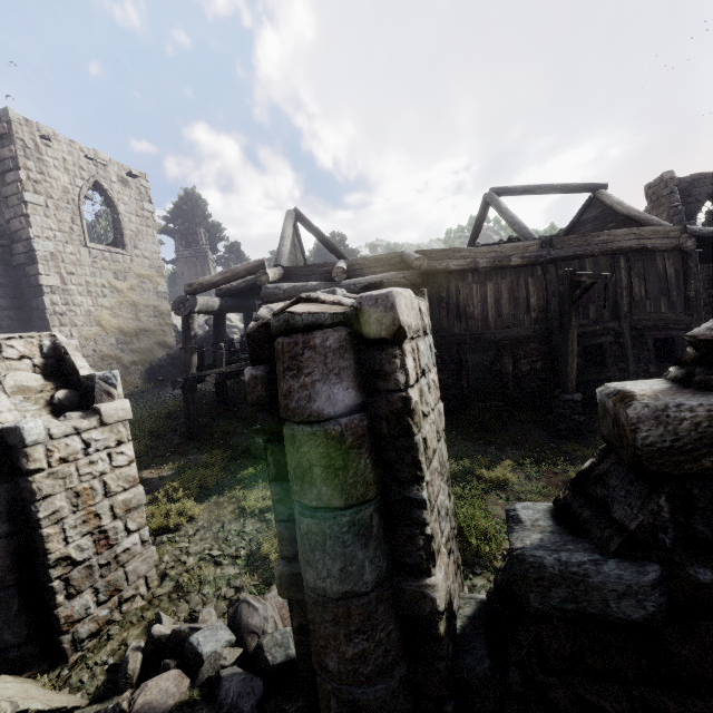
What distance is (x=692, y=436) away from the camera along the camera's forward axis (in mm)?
2102

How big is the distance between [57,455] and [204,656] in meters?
2.98

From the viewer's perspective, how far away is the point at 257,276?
1012 centimetres

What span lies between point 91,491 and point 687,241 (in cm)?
1717

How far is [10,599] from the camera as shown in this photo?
13.8 feet

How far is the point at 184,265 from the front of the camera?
37.8m

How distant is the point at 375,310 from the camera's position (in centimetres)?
242

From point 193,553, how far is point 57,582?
6.89ft

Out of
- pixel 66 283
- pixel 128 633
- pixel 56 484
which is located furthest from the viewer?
pixel 66 283

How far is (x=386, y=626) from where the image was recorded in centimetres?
252

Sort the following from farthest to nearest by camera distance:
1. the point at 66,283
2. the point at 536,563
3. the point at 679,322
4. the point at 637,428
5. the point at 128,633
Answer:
the point at 66,283
the point at 679,322
the point at 128,633
the point at 536,563
the point at 637,428

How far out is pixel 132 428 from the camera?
37.2 ft

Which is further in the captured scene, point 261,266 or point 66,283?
point 66,283

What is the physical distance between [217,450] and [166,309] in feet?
39.3

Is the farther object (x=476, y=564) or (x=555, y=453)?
(x=555, y=453)

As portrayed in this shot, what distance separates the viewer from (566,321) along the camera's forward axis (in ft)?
32.9

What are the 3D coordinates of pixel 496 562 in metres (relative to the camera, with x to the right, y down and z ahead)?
(2.30, 3.38, 5.87)

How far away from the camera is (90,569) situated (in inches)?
184

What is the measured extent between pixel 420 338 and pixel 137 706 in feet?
14.3

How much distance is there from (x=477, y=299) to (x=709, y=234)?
25.7 feet

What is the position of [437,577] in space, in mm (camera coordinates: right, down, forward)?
(580, 1587, 2559)

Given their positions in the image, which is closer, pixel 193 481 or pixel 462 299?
pixel 193 481

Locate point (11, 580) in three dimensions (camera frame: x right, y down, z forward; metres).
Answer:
(-4.08, 2.65, 4.21)
